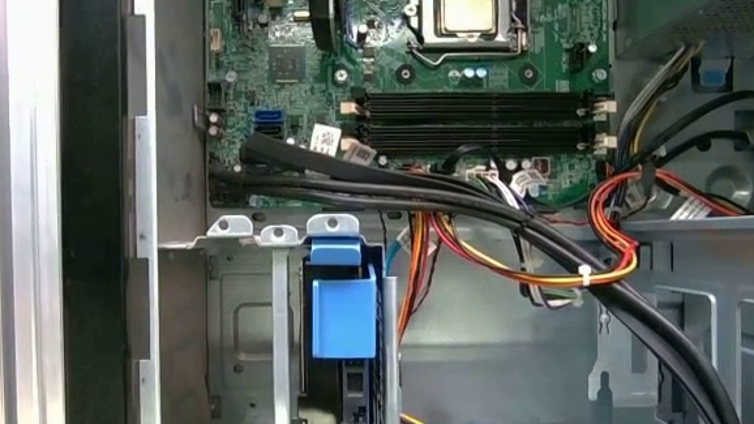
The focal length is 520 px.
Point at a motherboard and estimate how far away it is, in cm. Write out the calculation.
Pixel: (371, 43)
Endpoints: (206, 63), (609, 63)
Apparent size = 609 - 206 = 403 px
Real size ~ 24.6 cm
Depth = focal length * real size / apparent size = 520 * 24.6 / 403 = 31.7 cm
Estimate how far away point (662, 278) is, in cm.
26.7
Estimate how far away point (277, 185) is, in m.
0.251
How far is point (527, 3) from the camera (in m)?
0.310
